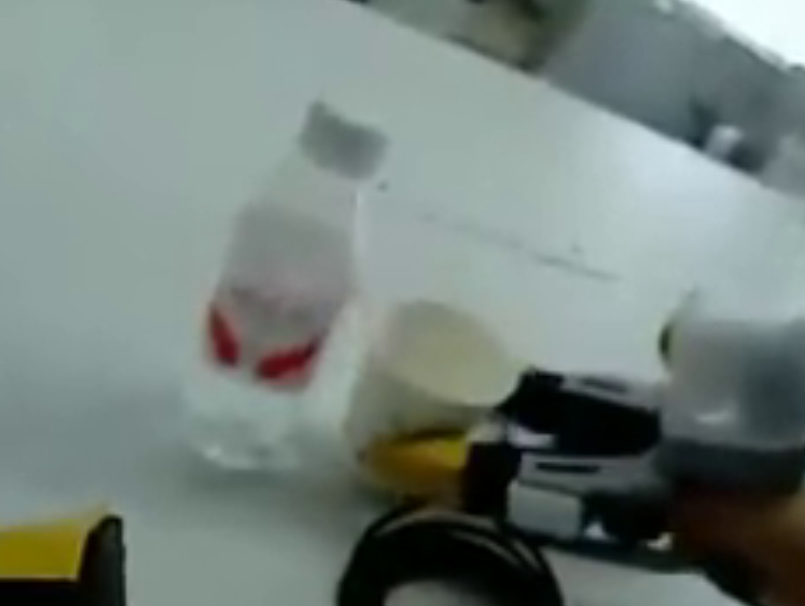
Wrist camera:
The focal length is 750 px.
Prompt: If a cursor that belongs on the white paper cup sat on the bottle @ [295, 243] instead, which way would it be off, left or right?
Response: Left

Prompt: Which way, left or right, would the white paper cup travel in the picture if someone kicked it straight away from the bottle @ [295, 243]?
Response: Right

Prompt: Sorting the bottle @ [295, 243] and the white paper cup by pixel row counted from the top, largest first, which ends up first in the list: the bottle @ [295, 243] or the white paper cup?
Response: The white paper cup

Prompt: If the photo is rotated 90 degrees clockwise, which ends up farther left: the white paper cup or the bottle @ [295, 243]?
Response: The white paper cup

